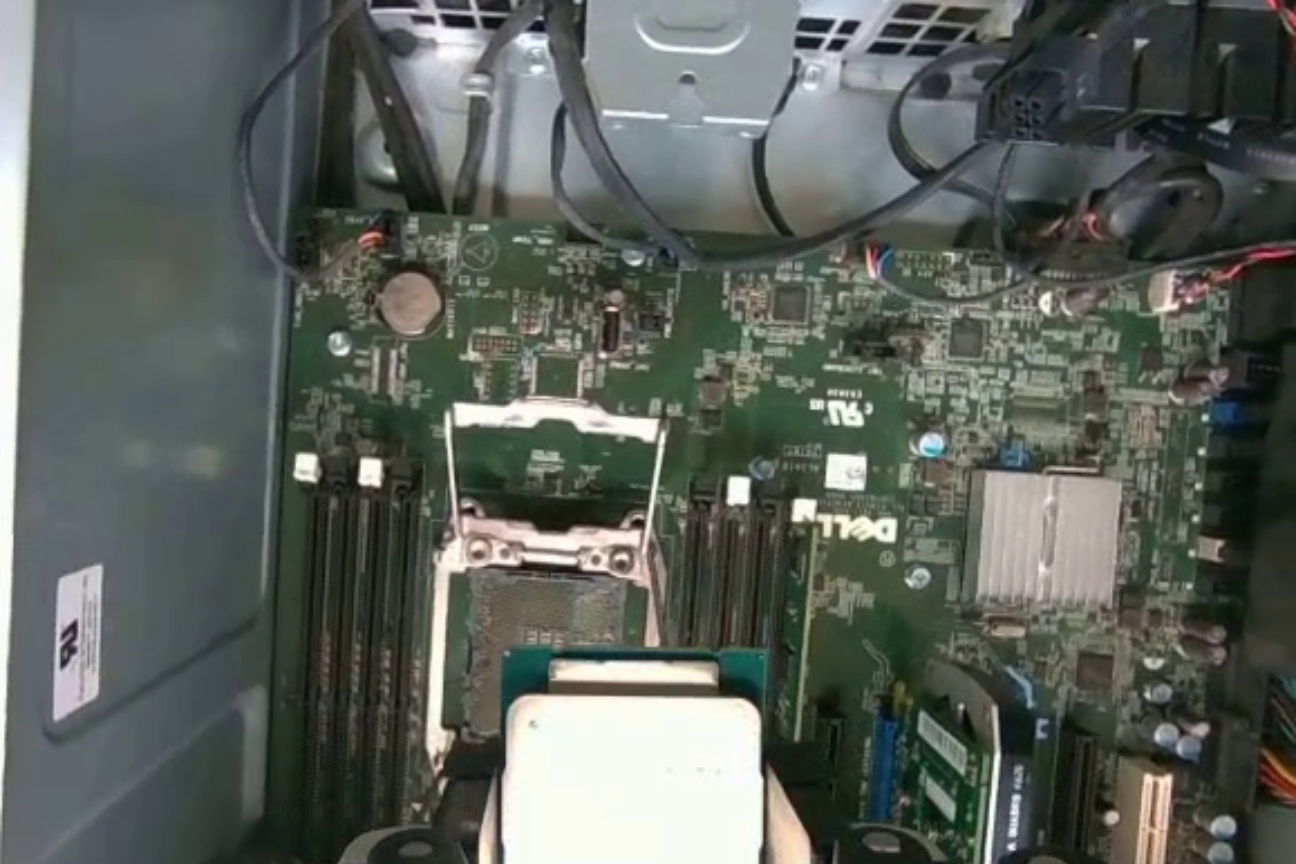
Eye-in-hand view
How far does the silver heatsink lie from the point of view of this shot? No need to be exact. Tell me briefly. The camera is 281 mm from the silver heatsink.
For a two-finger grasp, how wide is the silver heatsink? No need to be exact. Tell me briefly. 47 mm or so.
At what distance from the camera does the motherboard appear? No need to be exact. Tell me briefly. Roughly 294 mm from the viewpoint.
